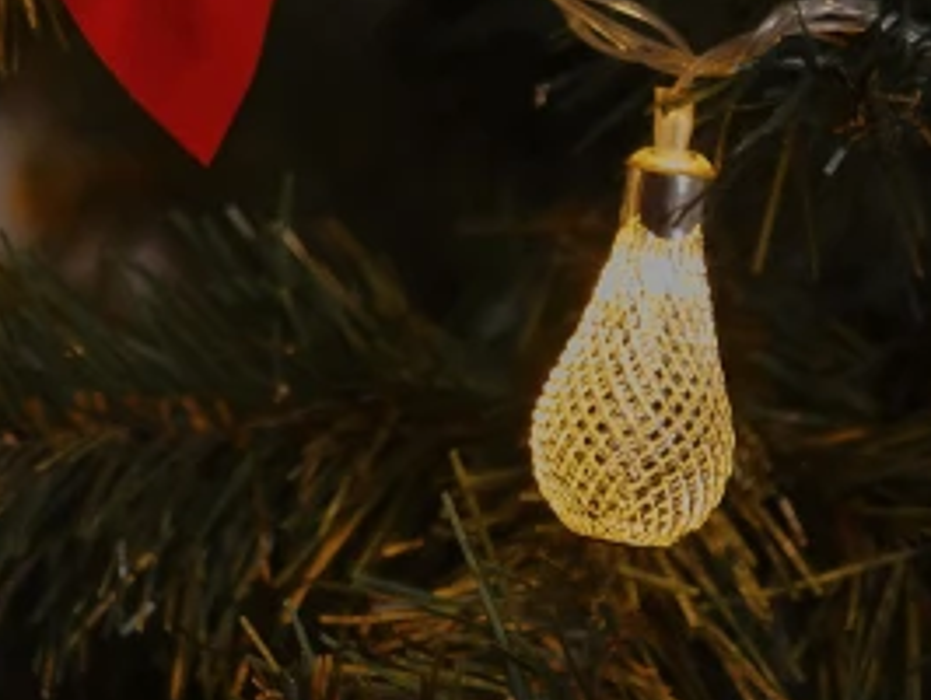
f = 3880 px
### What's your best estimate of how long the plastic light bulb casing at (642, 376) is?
61 mm

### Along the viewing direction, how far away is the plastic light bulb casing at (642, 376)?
589 mm

